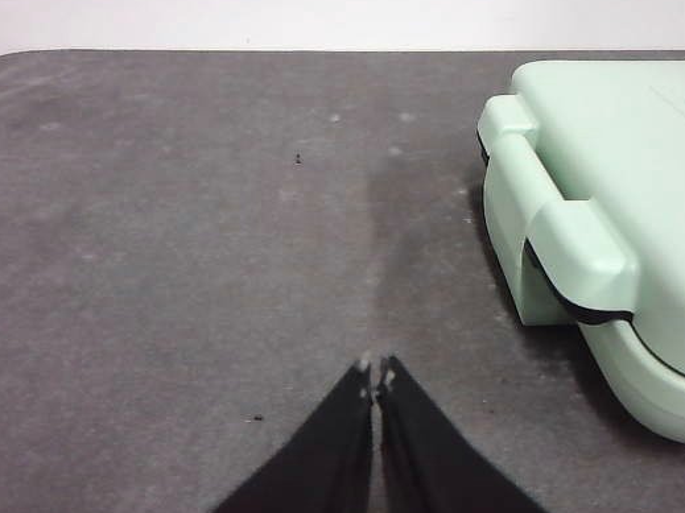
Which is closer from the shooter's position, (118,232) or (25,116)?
(118,232)

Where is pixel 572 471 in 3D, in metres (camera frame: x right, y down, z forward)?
(0.093, 0.087, 0.243)

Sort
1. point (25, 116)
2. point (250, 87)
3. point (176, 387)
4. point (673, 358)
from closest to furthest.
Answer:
point (673, 358) < point (176, 387) < point (25, 116) < point (250, 87)

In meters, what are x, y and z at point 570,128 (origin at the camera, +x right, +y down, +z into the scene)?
(0.116, -0.065, 0.297)

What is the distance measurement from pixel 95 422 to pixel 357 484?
21.1cm

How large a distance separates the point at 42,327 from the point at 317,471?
287 millimetres

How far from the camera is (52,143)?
0.506 meters

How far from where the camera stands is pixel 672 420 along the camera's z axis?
0.224 m

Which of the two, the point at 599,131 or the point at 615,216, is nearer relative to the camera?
the point at 615,216

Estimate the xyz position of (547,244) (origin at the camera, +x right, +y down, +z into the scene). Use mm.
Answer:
(86, -5, 248)

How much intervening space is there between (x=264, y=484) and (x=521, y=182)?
23.8 cm

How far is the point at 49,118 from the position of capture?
0.552m

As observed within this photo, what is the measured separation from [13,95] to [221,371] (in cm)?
45.2

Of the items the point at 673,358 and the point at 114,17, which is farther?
the point at 114,17

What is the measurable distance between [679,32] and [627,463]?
2.069 feet

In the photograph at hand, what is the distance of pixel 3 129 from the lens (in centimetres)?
53.1

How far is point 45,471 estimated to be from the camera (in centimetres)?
25.4

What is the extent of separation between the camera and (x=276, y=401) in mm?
279

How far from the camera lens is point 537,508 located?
7.2cm

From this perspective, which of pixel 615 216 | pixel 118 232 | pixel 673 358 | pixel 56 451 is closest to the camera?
pixel 673 358

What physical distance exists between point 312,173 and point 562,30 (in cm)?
41.8

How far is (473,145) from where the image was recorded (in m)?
0.490

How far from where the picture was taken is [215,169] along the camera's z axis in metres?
0.463
